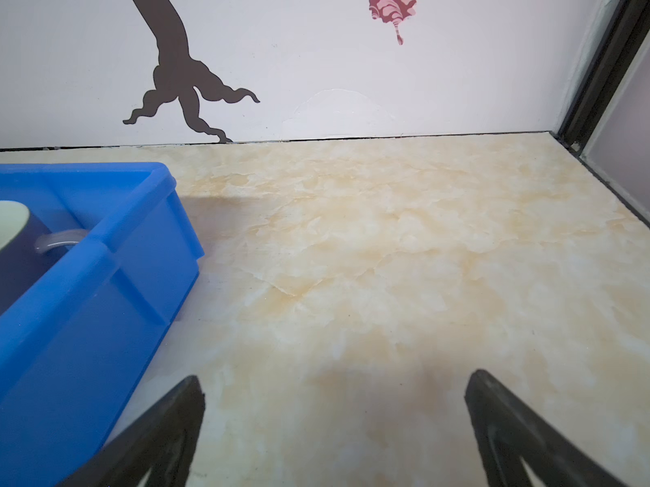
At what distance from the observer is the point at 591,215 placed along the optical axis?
0.832 ft

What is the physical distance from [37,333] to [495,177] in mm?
387

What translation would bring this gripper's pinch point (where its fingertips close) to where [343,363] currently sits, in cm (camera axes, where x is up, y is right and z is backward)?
(-3.0, 1.0, -9.2)

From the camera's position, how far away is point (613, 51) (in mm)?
310

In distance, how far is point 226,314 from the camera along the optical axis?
0.226 meters

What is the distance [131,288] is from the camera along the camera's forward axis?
17.9cm

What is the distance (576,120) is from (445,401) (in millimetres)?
431

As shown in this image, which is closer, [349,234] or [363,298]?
[363,298]

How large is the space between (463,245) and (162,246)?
251 mm

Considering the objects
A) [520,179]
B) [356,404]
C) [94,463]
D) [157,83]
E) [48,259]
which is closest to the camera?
[94,463]

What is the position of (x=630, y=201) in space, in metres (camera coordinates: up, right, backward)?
(0.049, 0.379, -0.322)

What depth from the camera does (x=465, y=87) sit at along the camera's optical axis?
395 millimetres

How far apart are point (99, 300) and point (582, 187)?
430 mm

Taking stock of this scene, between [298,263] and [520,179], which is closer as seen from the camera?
[298,263]

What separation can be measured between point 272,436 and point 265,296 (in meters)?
0.095

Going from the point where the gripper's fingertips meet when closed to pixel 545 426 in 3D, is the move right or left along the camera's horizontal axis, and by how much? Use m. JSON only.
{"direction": "right", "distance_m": 0.051}

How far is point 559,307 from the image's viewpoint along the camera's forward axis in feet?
0.645

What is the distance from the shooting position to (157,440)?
0.249ft

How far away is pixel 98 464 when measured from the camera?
0.064m

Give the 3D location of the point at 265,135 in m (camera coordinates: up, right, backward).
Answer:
(0.177, -0.104, -0.474)

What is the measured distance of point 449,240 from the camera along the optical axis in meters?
0.253

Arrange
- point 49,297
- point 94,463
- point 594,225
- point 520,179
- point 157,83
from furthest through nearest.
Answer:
point 157,83
point 520,179
point 594,225
point 49,297
point 94,463

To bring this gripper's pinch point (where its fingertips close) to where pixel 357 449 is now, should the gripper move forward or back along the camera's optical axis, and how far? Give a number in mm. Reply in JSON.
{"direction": "forward", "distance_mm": 60}

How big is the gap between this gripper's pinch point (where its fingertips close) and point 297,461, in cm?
9.1

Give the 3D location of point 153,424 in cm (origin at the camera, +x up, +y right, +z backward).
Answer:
(-4.4, -4.5, -7.5)

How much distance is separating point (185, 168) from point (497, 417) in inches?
17.12

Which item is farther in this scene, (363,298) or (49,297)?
(363,298)
